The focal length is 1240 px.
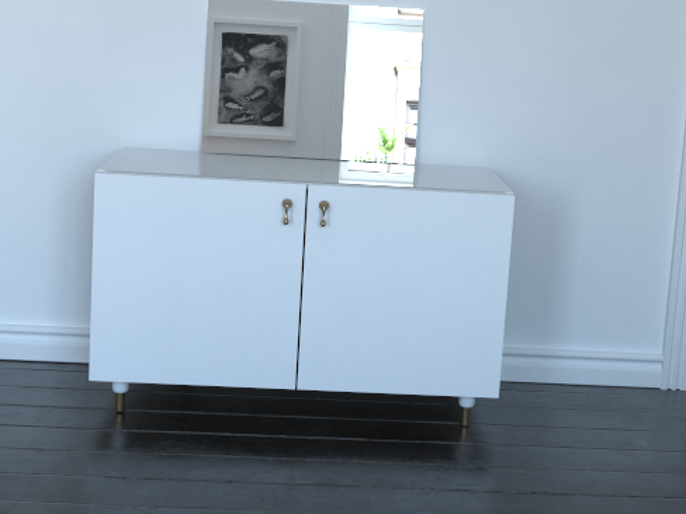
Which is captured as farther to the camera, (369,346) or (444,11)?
(444,11)

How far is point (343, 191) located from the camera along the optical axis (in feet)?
11.6

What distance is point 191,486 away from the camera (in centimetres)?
324

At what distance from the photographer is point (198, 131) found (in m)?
4.06

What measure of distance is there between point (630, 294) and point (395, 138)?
98 cm

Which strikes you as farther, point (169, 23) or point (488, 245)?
point (169, 23)

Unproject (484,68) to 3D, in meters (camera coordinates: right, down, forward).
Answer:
(0.47, -0.62, 4.03)

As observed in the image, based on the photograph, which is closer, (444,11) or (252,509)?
(252,509)

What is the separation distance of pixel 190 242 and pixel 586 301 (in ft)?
4.71

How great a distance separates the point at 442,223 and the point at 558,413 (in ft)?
2.65

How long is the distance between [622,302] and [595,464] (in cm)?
84

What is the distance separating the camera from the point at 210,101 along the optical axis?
13.1ft

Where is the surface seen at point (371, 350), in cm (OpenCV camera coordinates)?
(9, 27, 365)

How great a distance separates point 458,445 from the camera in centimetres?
362

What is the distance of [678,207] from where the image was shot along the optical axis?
4.13 metres

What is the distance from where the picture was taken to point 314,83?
4.00 meters

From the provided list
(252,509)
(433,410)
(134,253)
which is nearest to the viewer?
(252,509)

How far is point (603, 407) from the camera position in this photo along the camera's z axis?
4.03 metres

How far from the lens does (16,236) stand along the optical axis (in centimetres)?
412

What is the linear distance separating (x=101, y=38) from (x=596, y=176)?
5.55ft

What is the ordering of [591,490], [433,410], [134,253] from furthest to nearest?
[433,410], [134,253], [591,490]

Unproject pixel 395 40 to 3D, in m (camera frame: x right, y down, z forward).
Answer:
(0.17, -0.71, 3.99)

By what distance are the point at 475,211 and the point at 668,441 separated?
933 millimetres
